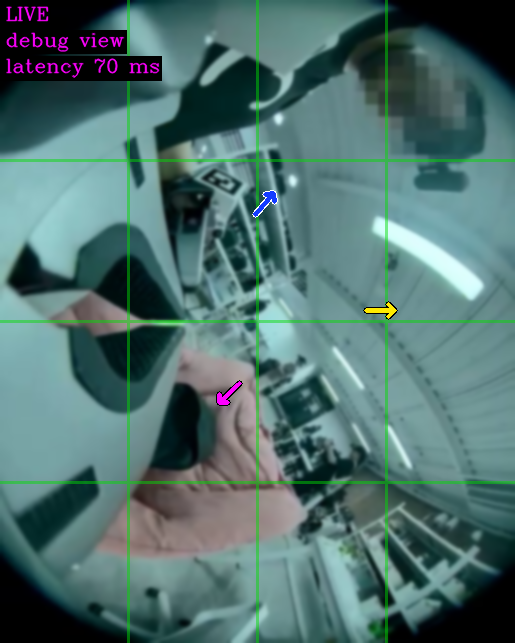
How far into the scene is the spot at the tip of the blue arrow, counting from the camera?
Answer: Approximately 1.57 metres.
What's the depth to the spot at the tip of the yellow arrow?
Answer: 1.90 metres, roughly.
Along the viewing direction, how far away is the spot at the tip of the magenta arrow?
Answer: Its depth is about 0.53 metres.
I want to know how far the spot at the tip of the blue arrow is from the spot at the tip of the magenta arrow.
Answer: Roughly 2.23 metres.
